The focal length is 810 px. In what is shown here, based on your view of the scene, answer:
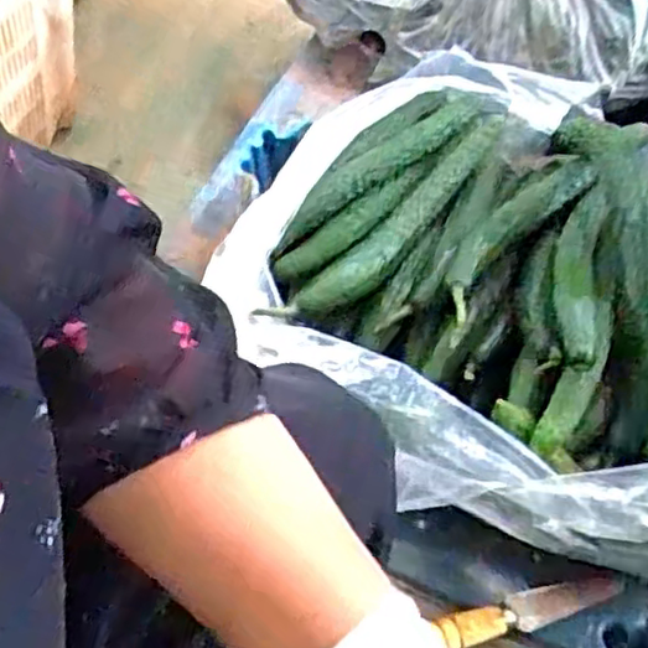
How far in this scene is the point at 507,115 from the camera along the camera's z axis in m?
0.778

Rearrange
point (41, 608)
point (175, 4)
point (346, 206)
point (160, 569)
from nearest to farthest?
point (41, 608), point (160, 569), point (346, 206), point (175, 4)

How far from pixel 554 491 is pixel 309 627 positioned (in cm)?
29.4

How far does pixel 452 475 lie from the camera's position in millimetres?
562

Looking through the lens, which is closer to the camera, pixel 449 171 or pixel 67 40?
pixel 449 171

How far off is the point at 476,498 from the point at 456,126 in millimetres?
362

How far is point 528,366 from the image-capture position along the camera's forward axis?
2.053 feet

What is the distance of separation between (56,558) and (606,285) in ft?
1.689

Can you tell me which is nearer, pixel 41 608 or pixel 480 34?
pixel 41 608

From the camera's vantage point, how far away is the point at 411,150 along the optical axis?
0.732 meters

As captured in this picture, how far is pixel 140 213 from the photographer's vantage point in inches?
12.38

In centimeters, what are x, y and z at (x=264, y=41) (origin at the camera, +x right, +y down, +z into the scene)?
(-9.7, -45.0, 128.6)

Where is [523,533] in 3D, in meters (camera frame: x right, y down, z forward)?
(0.135, 0.144, 0.577)

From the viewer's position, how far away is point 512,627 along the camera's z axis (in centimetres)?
64.3

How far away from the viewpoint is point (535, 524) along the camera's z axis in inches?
22.13

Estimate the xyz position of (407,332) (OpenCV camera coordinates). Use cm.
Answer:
(6.4, 0.7, 65.5)

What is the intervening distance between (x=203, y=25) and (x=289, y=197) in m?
0.774

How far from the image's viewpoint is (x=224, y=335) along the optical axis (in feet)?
1.049

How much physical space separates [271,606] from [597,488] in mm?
309

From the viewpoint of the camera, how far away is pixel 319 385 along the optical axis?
1.424 ft

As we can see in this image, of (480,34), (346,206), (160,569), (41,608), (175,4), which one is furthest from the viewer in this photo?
(175,4)

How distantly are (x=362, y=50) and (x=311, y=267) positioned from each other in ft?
1.568
